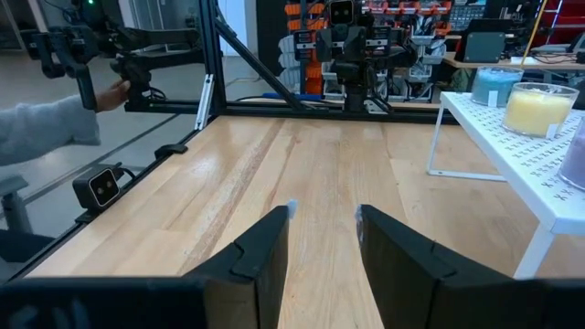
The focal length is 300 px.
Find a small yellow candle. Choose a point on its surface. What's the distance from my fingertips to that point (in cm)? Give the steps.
Where the fingertips would meet: pixel (322, 217), depth ≈ 10.9 cm
Small yellow candle: pixel (537, 112), depth ≈ 27.5 cm
Forward = object depth - fingertip depth = 27.5 - 10.9 = 16.6 cm
Right of the fingertips ≈ 21.8 cm
Down from the fingertips ≈ -7.0 cm
Straight-line distance = sqrt(forward^2 + right^2 + down^2) = sqrt(16.6^2 + 21.8^2 + (-7.0)^2) = 28.3 cm
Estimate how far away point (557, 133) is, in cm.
28.3
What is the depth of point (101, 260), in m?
0.336
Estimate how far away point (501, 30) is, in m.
1.973
